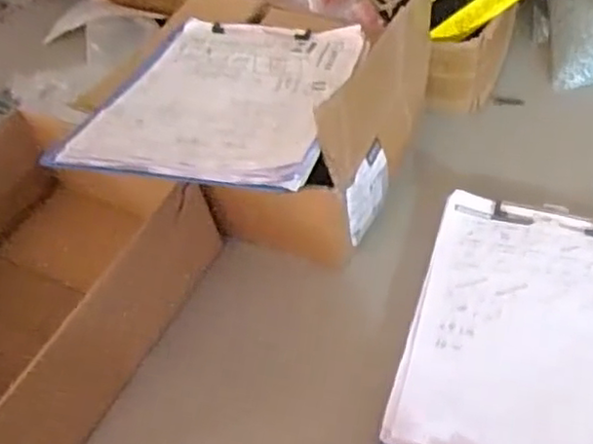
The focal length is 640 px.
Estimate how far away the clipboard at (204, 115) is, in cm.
62.6
